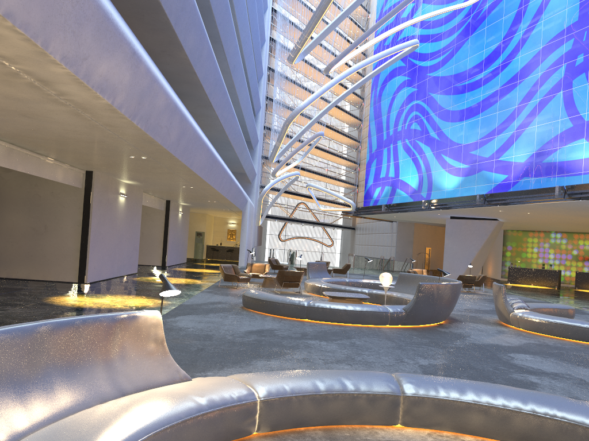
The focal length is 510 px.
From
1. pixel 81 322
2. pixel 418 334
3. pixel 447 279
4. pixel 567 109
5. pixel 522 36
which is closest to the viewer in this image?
pixel 81 322

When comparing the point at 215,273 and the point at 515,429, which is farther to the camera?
the point at 215,273

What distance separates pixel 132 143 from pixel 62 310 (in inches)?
143

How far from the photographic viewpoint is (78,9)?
541 centimetres

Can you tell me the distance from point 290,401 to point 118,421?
5.06 ft

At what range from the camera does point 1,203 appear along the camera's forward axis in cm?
1542

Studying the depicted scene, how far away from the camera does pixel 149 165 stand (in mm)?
13553

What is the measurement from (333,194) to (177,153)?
27.5 m

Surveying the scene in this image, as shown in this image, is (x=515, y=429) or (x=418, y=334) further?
(x=418, y=334)

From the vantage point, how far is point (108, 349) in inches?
155

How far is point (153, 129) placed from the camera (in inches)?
371

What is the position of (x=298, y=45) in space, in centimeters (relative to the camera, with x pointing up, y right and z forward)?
(692, 13, 1826)

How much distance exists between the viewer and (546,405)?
14.3ft

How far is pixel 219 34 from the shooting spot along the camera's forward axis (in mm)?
17304

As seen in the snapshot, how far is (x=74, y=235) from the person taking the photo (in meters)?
15.5

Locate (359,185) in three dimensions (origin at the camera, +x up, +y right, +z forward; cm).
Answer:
(616, 763, 6014)

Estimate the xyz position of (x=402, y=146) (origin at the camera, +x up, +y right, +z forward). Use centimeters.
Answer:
(651, 772, 3631)

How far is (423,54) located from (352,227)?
27.8m

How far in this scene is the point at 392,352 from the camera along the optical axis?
26.8 ft

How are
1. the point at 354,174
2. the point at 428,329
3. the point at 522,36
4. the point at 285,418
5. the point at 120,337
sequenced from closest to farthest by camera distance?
1. the point at 120,337
2. the point at 285,418
3. the point at 428,329
4. the point at 522,36
5. the point at 354,174

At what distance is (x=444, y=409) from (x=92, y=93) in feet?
18.9

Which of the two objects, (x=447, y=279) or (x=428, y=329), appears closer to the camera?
(x=428, y=329)

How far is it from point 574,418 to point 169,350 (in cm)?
509
